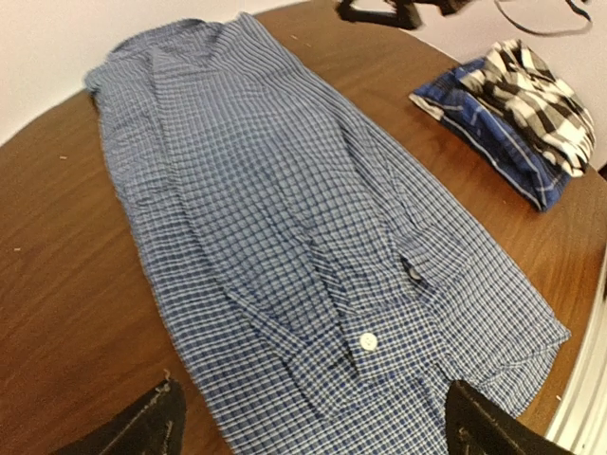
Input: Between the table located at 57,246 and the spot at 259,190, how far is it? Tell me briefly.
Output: approx 20.9 cm
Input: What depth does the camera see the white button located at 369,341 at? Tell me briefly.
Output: Roughly 21.4 cm from the viewpoint.
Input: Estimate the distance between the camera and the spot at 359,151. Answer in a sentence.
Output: I'd say 30.7 cm.
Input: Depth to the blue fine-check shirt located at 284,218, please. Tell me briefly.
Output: Maybe 25.8 cm.
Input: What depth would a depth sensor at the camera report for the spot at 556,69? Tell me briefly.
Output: Estimated at 40.0 cm.
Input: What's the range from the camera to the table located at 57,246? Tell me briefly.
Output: 24.2 cm.
